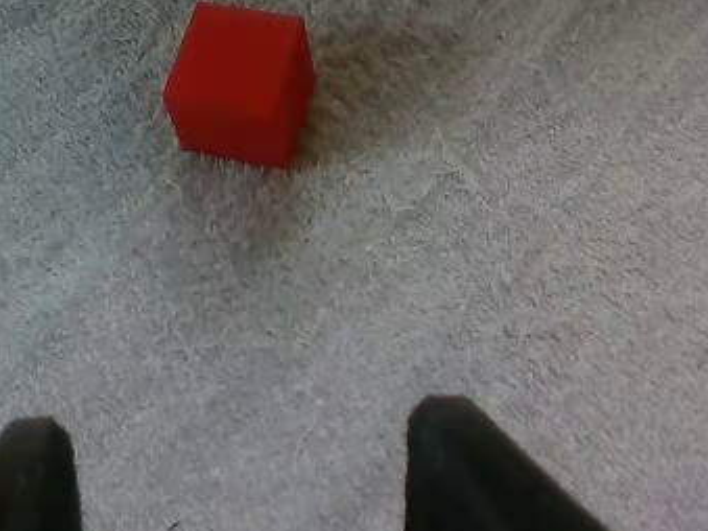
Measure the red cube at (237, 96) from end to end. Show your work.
True size: about 5.5 cm
Edge pixels: (224, 160), (255, 8)
Size in the image = sqrt((255 - 224)^2 + (160 - 8)^2) = 155 px
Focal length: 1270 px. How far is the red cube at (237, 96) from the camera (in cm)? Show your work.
Distance from the camera = focal length * true size / size in the image = 1270 * 5.5 / 155 = 45.1 cm
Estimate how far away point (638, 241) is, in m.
0.41
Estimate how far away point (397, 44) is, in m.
0.46
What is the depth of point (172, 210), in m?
0.44
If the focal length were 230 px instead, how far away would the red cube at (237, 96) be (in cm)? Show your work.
Distance from the camera = focal length * true size / size in the image = 230 * 5.5 / 155 = 8.2 cm
